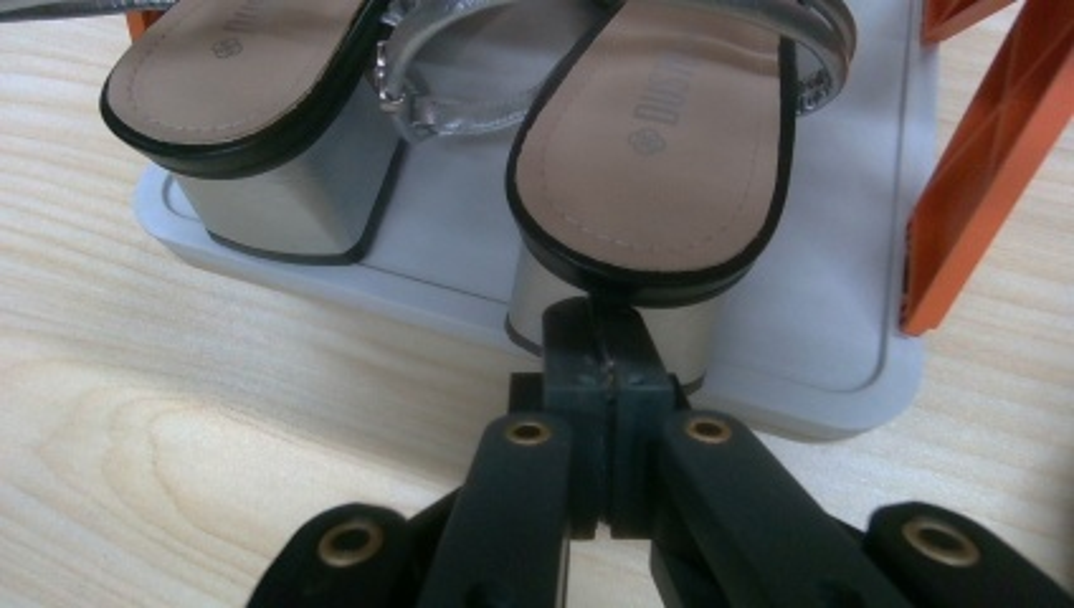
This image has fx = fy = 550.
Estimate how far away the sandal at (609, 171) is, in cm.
9.0
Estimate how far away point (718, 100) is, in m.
0.097
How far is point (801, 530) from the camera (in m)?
0.054
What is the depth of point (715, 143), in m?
0.092
